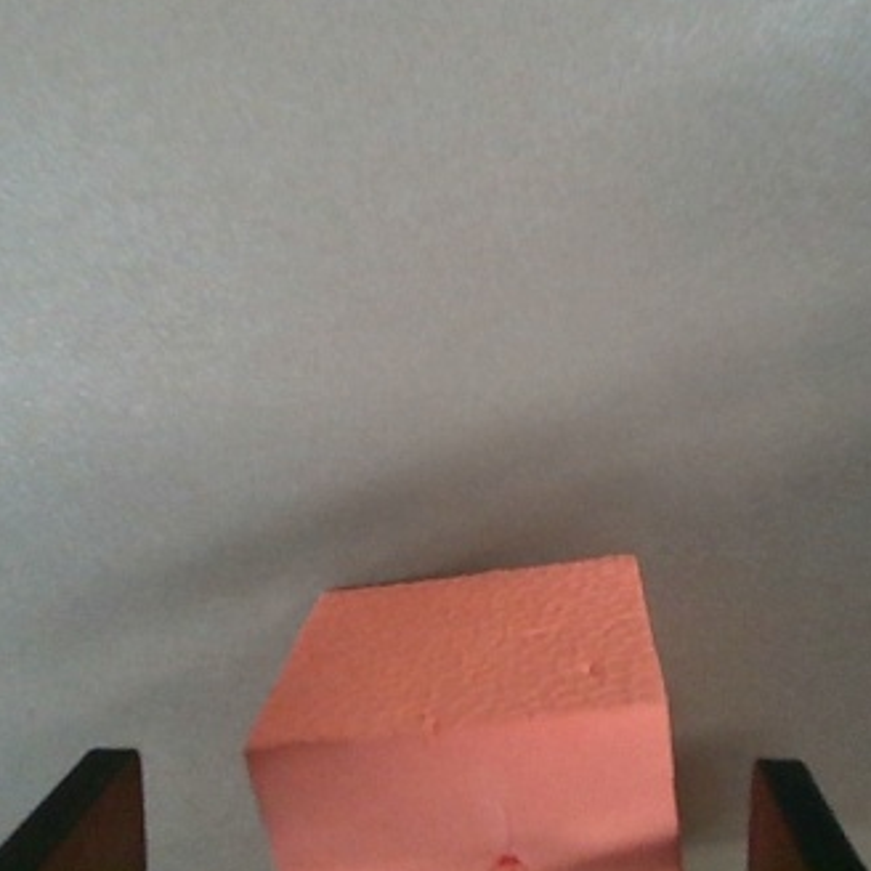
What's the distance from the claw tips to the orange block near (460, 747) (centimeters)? 3.8 cm
